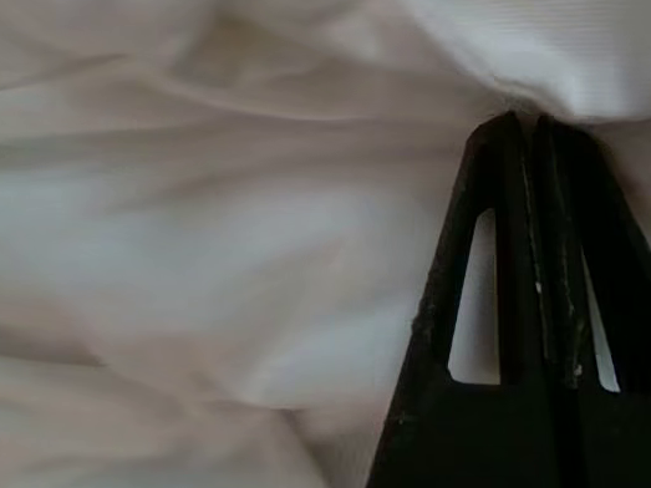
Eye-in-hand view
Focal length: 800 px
Hey, which is nearer the camera, the spot at pixel (97, 217) or the spot at pixel (76, 31)? Answer in a sentence.
Answer: Measured from the camera, the closer of the spot at pixel (97, 217) and the spot at pixel (76, 31) is the spot at pixel (76, 31).
What's the depth to the spot at pixel (47, 385)? Answer in a sentence.
Answer: In this image, the depth of the spot at pixel (47, 385) is roughly 173 mm.
I want to know how far the spot at pixel (161, 81) is from the camera. Answer in a sentence.
Answer: The camera sees the spot at pixel (161, 81) at a depth of 125 mm.
What is the depth value of the spot at pixel (69, 52)? Answer in a sentence.
Answer: From the look of it, the spot at pixel (69, 52) is 126 mm from the camera.
does the camera sit more than 200 mm from the spot at pixel (197, 273)
Answer: Nope.
Let me check the distance from the spot at pixel (69, 52) to the spot at pixel (47, 385). Answer in a sentence.
Answer: The spot at pixel (69, 52) and the spot at pixel (47, 385) are 76 mm apart.
What's the distance from my viewpoint to the spot at pixel (283, 198)? Answer in a sentence.
Answer: The distance between the lens and the spot at pixel (283, 198) is 137 mm.
